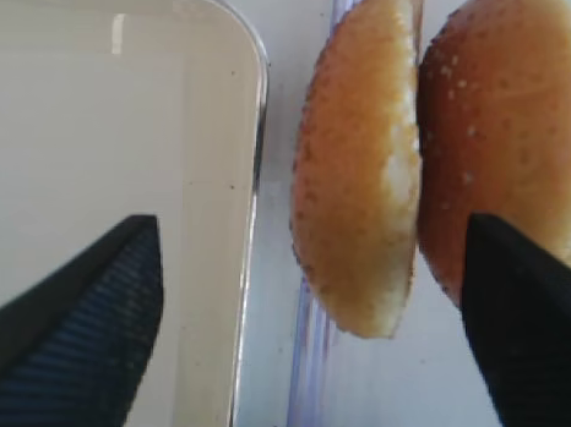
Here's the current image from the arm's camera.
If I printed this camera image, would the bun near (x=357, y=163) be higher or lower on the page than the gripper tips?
higher
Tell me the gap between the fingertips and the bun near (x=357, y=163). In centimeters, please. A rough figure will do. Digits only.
2
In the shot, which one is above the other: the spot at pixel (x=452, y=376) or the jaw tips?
the jaw tips
